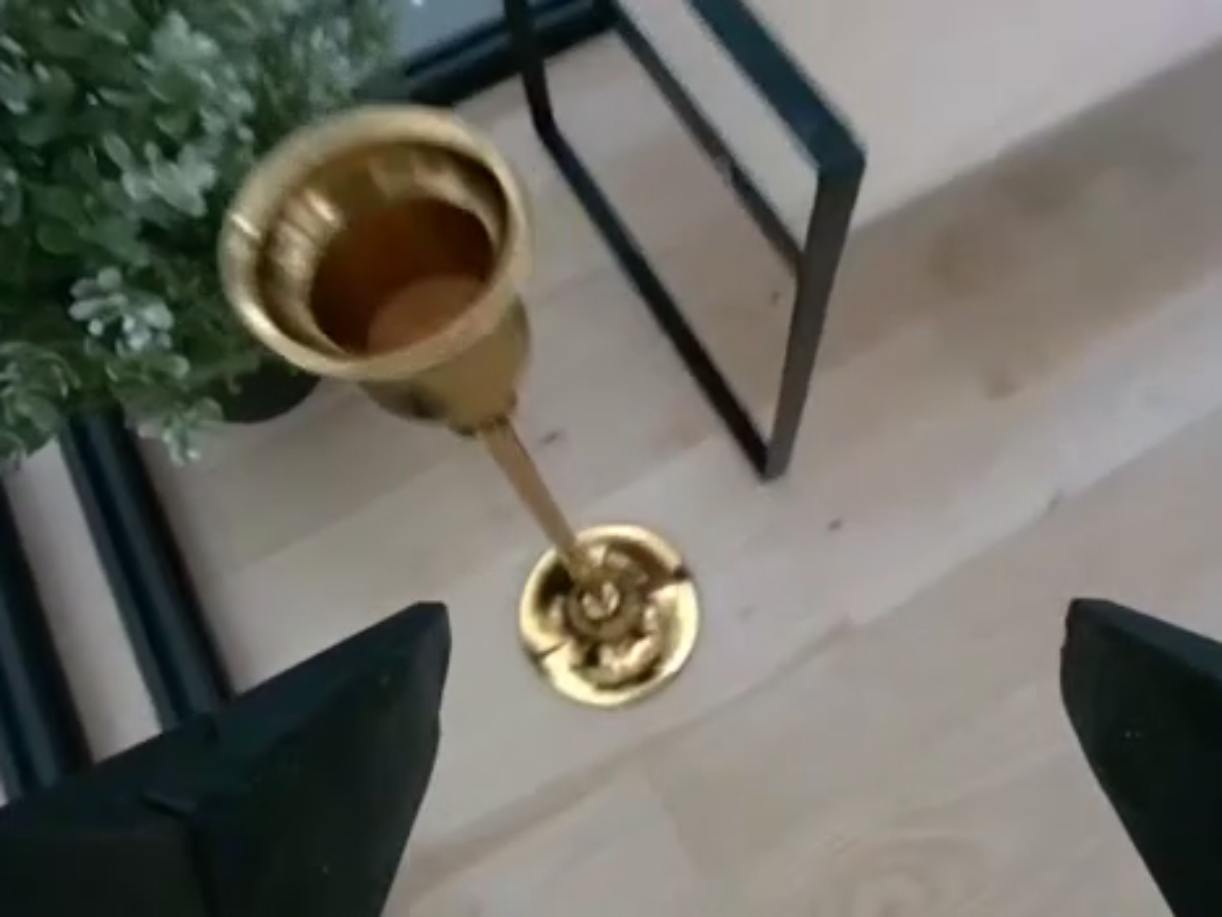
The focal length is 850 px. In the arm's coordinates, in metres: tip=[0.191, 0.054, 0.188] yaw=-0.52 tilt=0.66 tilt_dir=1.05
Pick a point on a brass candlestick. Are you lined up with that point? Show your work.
Brass candlestick: pixel (379, 233)
Spot straight below the gripper: (695, 709)
Error right in the picture ≈ -0.047 m
Error up in the picture ≈ 0.047 m
Picture right, in the arm's axes = (cos(yaw), sin(yaw)) = (cos(-0.52), sin(-0.52)) = (0.868, -0.497)
Picture up, in the arm's axes = (-sin(yaw), cos(yaw)) = (0.497, 0.868)
Move = error right * picture right + error up * picture up = -0.047 * (0.868, -0.497) + 0.047 * (0.497, 0.868) = (-0.017, 0.064) m
Target = tip + move = (0.191, 0.054) + (-0.017, 0.064) = (0.174, 0.118) m
Distance to move = sqrt((-0.017)^2 + 0.064^2) = 0.066 m
Lined up (within 0.02 m)? 0.066 >= 0.02, so no
